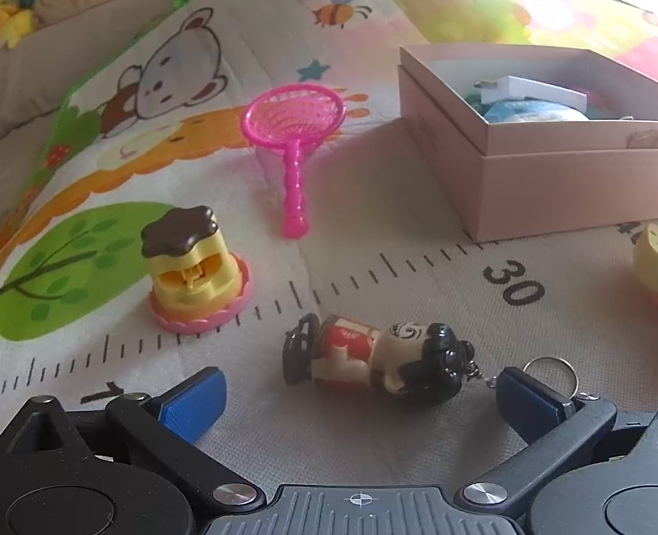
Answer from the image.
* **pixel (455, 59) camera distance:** 13.0 in.
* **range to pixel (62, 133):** 25.4 in.
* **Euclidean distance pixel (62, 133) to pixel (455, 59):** 27.1 in.
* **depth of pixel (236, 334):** 7.5 in.
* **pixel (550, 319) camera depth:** 6.8 in.
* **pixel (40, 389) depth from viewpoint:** 6.7 in.
